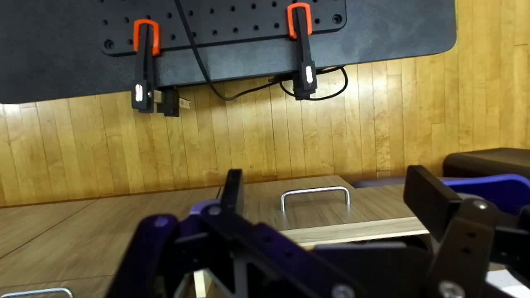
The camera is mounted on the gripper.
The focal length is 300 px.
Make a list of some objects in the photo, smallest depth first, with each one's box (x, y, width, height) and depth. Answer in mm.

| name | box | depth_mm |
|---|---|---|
| orange black clamp | [131, 19, 48, 98] | 350 |
| orange black clamp | [287, 2, 30, 98] | 360 |
| black perforated metal plate | [92, 0, 255, 55] | 368 |
| wooden drawer cabinet | [0, 176, 427, 121] | 681 |
| purple plastic bin | [443, 174, 87, 41] | 768 |

